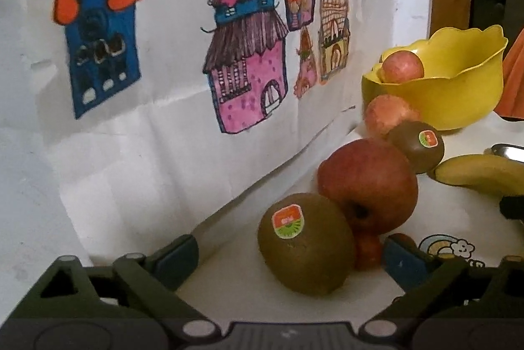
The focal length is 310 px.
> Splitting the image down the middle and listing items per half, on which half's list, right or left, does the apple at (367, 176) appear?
right
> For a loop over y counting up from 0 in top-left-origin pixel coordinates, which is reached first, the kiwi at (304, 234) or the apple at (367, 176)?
the apple
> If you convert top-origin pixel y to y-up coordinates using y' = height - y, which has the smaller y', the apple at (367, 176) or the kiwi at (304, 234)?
the kiwi
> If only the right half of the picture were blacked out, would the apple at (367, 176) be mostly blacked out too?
yes
